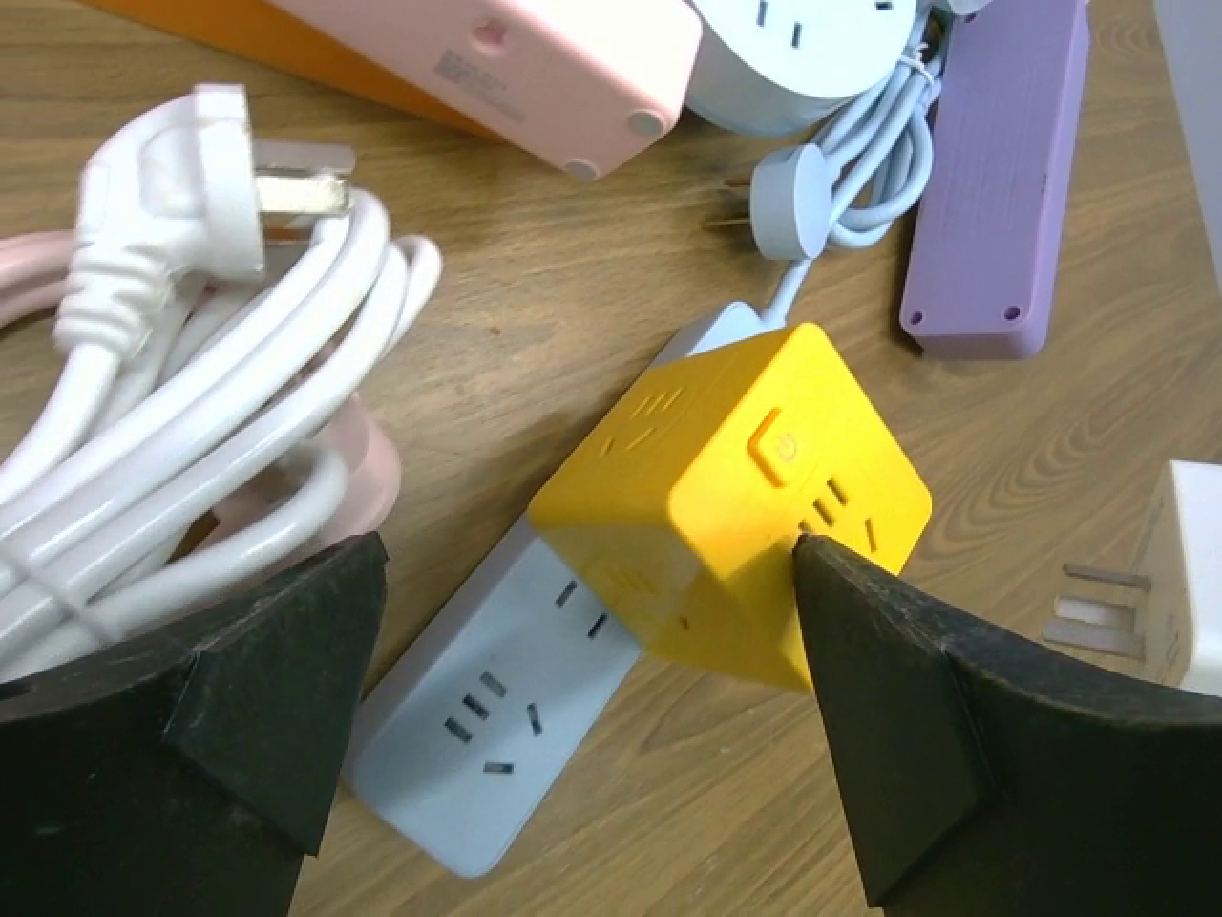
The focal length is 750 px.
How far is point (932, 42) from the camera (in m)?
0.331
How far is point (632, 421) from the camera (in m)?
0.179
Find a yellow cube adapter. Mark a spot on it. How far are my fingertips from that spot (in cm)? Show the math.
Where the fingertips would meet: at (587, 551), depth ≈ 14.9 cm
Yellow cube adapter: at (745, 447), depth ≈ 14.6 cm
Ahead = object depth - fingertip depth = 14.6 - 14.9 = -0.3 cm
Right of the fingertips ≈ 3.1 cm
Down from the fingertips ≈ -2.0 cm
Distance = sqrt(ahead^2 + right^2 + down^2) = sqrt((-0.3)^2 + 3.1^2 + (-2.0)^2) = 3.7 cm
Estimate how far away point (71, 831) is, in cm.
6.6
